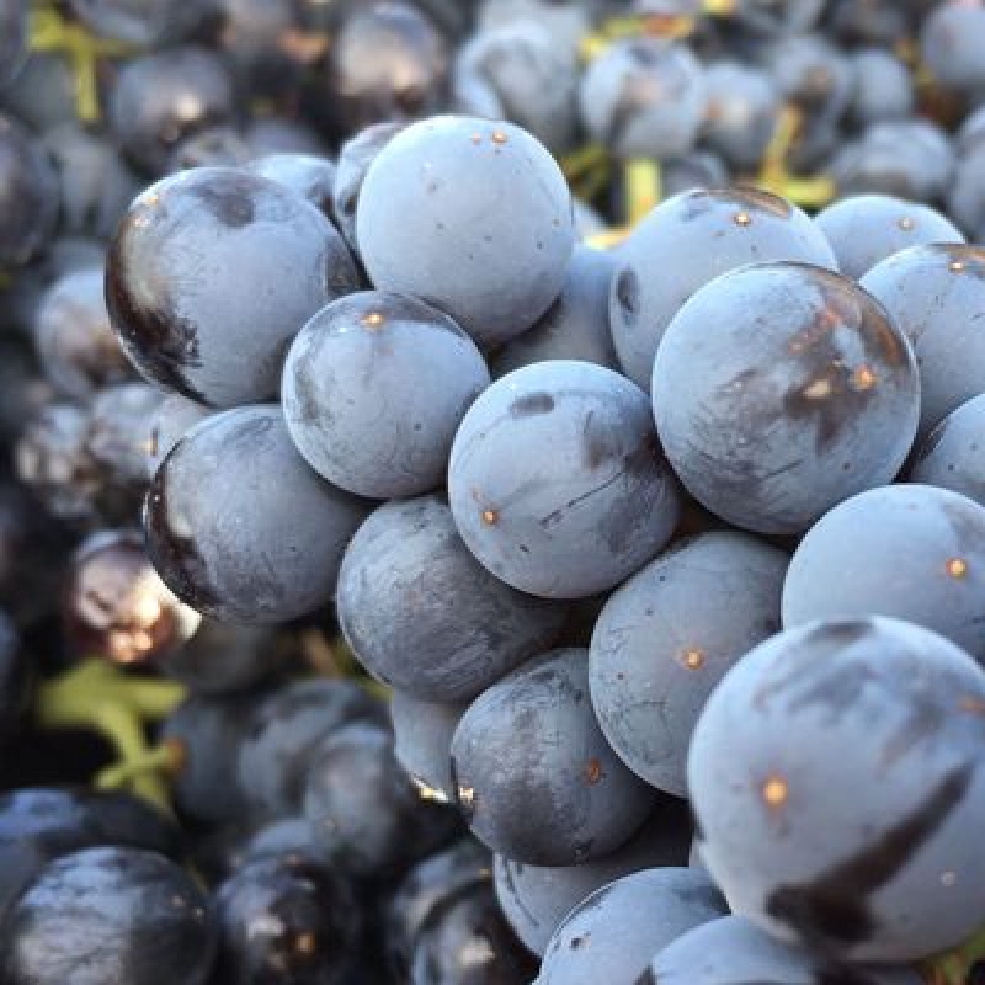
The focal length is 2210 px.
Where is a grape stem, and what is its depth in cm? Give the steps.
Position in the image: (114, 722)
Edge pixels: (67, 671), (168, 811)
Apparent size = sqrt((168 - 67)^2 + (811 - 671)^2) = 173 px
Actual size: about 1.5 cm
Depth = focal length * actual size / apparent size = 2210 * 1.5 / 173 = 19.2 cm
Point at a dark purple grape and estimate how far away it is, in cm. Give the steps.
Position in the image: (784, 395)
Edge pixels: (678, 471), (890, 318)
Apparent size = sqrt((890 - 678)^2 + (471 - 318)^2) = 261 px
Actual size: about 1.4 cm
Depth = focal length * actual size / apparent size = 2210 * 1.4 / 261 = 11.9 cm
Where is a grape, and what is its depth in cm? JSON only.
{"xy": [877, 823], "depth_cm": 10.0}
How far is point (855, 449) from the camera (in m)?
0.118
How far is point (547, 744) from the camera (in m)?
0.126
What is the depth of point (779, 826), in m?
0.100
